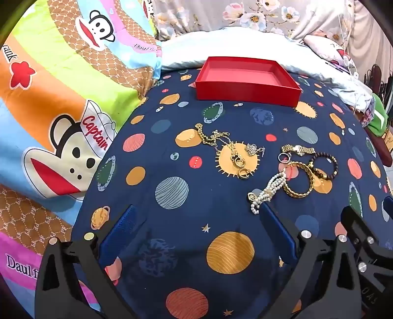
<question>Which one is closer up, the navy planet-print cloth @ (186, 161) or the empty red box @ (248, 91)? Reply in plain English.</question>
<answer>Out of the navy planet-print cloth @ (186, 161) and the empty red box @ (248, 91), closest to the camera is the navy planet-print cloth.</answer>
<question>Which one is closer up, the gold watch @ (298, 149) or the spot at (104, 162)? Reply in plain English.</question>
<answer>Out of the gold watch @ (298, 149) and the spot at (104, 162), closest to the camera is the gold watch @ (298, 149).</answer>
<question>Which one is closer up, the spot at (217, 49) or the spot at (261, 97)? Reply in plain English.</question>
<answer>Out of the spot at (217, 49) and the spot at (261, 97), closest to the camera is the spot at (261, 97).</answer>
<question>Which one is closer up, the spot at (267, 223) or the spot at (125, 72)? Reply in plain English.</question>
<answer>Out of the spot at (267, 223) and the spot at (125, 72), closest to the camera is the spot at (267, 223).</answer>
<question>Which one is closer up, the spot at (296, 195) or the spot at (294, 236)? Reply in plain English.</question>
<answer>Out of the spot at (296, 195) and the spot at (294, 236), closest to the camera is the spot at (294, 236).</answer>
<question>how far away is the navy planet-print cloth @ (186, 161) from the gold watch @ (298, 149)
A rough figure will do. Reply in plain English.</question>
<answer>Going straight from the gold watch @ (298, 149) to the navy planet-print cloth @ (186, 161) covers 19 centimetres.</answer>
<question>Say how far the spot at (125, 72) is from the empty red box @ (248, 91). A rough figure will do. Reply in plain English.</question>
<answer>Going straight from the spot at (125, 72) to the empty red box @ (248, 91) covers 38 centimetres.</answer>
